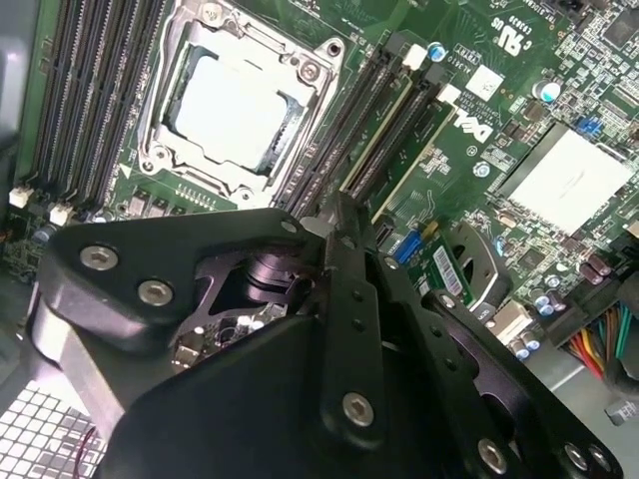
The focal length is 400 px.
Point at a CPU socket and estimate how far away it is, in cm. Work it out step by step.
Location: (241, 100)
Edge pixels: (209, 190), (262, 23)
Size in pixels = √((262 - 209)² + (190 - 23)²) = 175 px
Physical size ≈ 8.3 cm
Depth = focal length · physical size / size in pixels = 400 · 8.3 / 175 = 19.0 cm
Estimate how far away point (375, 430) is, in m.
0.06
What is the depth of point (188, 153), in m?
0.19
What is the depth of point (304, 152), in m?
0.20
